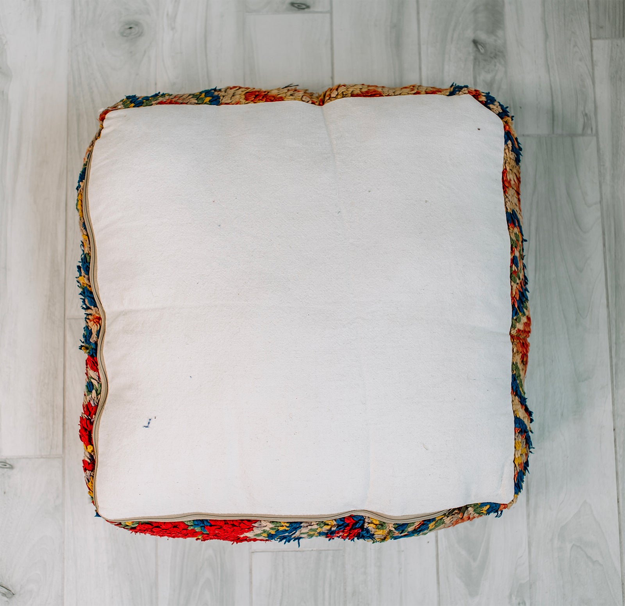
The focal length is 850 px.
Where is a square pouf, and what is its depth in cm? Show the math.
Location: (302, 313)
Edge pixels: (218, 537), (387, 91)
Apparent size = √((387 − 218)² + (537 − 91)²) = 477 px
Real size ≈ 64.0 cm
Depth = focal length × real size ÷ apparent size = 850 × 64.0 ÷ 477 = 114.0 cm
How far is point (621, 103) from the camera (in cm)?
145.0
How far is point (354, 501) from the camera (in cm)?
114.6
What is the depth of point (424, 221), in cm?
114.1
